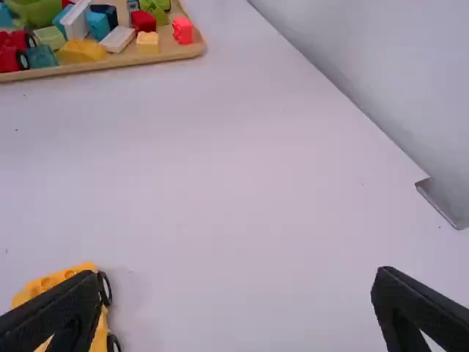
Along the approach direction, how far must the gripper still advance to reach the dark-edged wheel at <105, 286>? About 9 centimetres along the axis.
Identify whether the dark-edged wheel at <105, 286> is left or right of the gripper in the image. Left, that's it.
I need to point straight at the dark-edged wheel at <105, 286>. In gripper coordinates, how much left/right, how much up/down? Move the gripper 10 centimetres left and 10 centimetres down.
